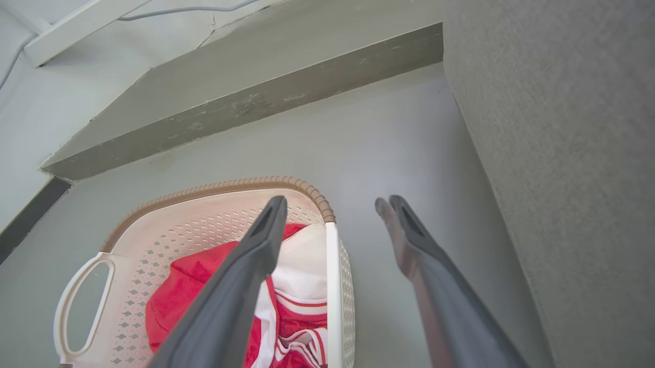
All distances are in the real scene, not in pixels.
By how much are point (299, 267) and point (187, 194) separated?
0.482 ft

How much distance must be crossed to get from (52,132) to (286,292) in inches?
31.33

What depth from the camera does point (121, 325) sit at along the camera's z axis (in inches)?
10.57

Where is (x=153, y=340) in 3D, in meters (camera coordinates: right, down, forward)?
(-0.185, 0.169, 0.254)

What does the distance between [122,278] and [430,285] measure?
347 millimetres

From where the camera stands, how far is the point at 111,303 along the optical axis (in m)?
0.26

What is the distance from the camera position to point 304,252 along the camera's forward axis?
286 mm

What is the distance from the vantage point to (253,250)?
78 mm

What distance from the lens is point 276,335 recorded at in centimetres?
26.4

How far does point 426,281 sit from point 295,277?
23.0 cm

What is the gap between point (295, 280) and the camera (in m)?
0.28

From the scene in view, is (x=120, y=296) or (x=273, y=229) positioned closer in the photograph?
(x=273, y=229)

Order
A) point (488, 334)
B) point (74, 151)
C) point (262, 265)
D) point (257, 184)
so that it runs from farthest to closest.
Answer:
point (74, 151)
point (257, 184)
point (262, 265)
point (488, 334)

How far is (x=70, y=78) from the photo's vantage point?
598 mm

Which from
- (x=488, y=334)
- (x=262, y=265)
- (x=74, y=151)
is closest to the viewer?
(x=488, y=334)

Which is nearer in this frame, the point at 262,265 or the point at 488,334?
the point at 488,334

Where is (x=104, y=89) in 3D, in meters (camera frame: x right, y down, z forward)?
(-0.619, -0.257, 0.659)

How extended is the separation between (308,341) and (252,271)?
9.23 inches

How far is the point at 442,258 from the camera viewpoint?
0.253 feet

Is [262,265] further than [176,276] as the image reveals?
No

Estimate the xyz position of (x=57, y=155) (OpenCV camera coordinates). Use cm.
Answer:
(-71.1, -7.0, 61.6)

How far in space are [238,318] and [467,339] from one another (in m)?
0.06

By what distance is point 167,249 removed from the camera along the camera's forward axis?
31.9cm
